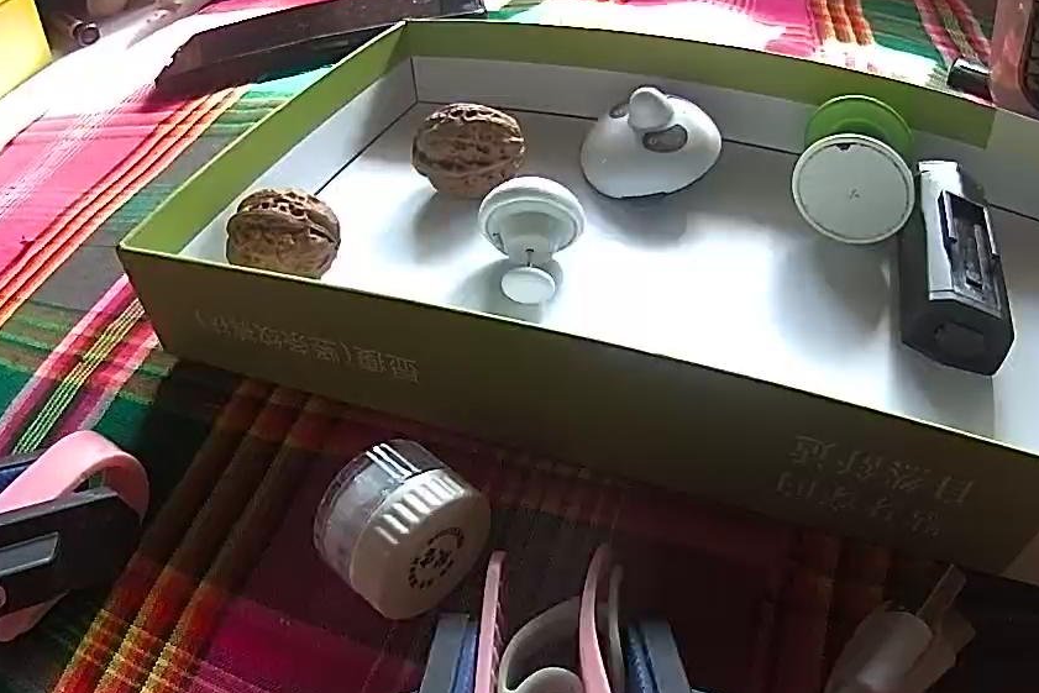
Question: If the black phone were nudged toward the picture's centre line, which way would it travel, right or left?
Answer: Right

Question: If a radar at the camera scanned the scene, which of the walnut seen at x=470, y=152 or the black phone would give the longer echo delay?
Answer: The black phone

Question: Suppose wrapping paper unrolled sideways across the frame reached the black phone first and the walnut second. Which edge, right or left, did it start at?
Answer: Left

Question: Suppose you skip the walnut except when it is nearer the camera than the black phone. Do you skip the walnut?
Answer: No

